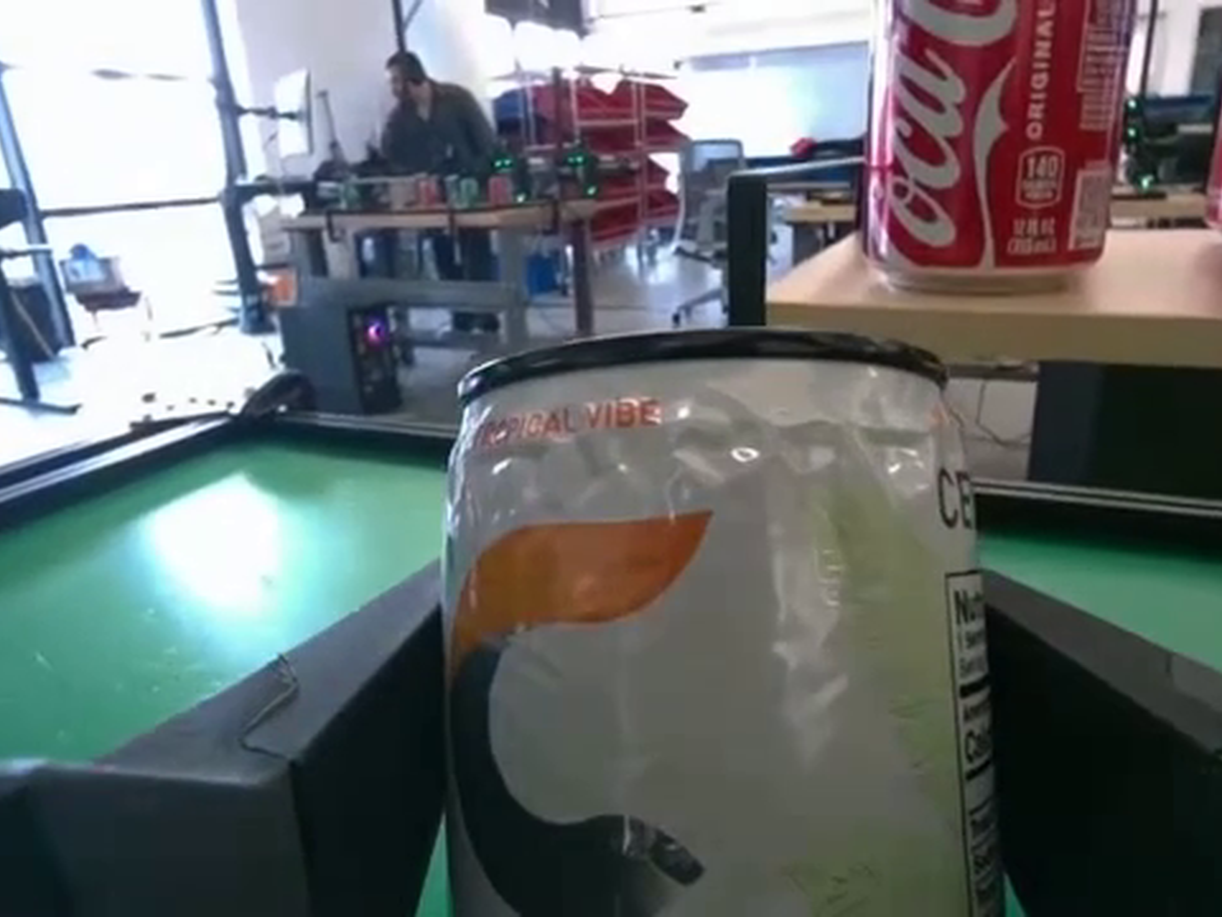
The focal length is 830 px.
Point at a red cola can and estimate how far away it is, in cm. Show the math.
Pixel: (1006, 128)
Edges: (877, 131), (1113, 154)
Size in pixels = sqrt((1113 - 877)**2 + (154 - 131)**2) = 237 px
Actual size ~ 5.8 cm
Distance from the camera = focal length * actual size / size in pixels = 830 * 5.8 / 237 = 20.3 cm
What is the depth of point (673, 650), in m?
0.068
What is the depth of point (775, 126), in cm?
421.1
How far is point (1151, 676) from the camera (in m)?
0.071
